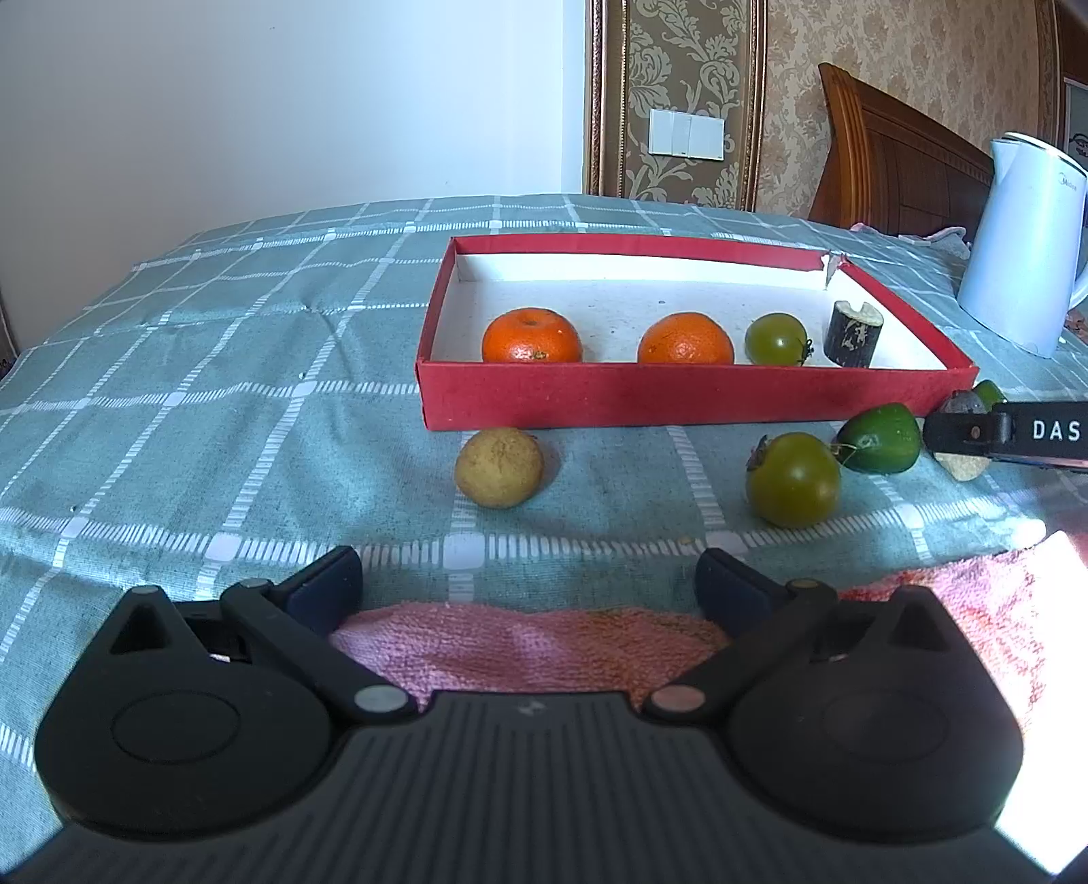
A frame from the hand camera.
1. If the gripper were directly over the green cut fruit seen at <882, 440> but should be over the yellowish round fruit seen at <500, 464>, which way should it shift to correct the error, left or right?
left
2. To start with the leftmost of the two items in the image, which should the arm pick up, the green cut fruit seen at <882, 440> or the yellowish round fruit seen at <500, 464>?
the yellowish round fruit
3. Which way does the green tomato seen at <795, 483> travel if it's shoved inward, toward the photo's middle, right or left?
left
